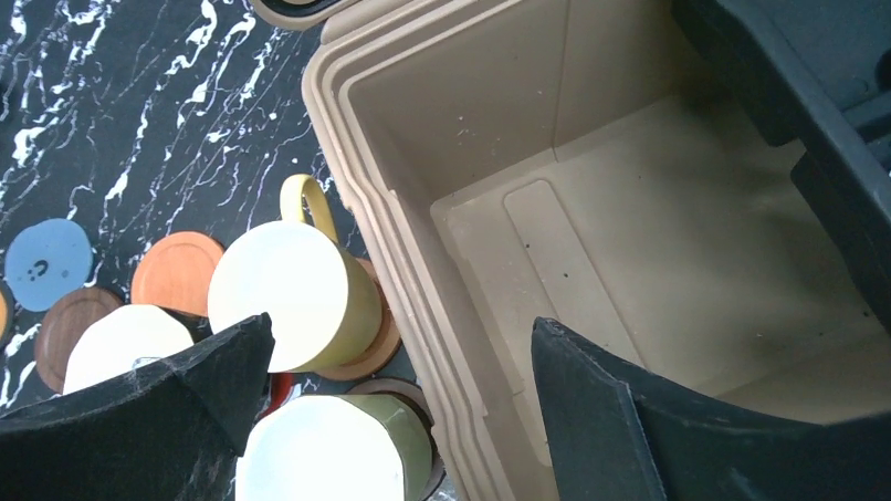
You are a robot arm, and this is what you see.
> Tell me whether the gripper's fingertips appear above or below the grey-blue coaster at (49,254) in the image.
Below.
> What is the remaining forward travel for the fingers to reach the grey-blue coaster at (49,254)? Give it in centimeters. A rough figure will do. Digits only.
20
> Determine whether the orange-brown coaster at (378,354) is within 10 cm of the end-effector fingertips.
No.
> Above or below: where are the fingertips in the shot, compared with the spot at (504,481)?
Above.
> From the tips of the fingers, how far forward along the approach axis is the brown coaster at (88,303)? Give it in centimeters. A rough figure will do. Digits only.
15
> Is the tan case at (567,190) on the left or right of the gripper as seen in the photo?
right
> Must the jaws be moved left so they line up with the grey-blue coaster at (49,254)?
Yes.
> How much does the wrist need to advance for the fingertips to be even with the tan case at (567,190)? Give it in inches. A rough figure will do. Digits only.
7
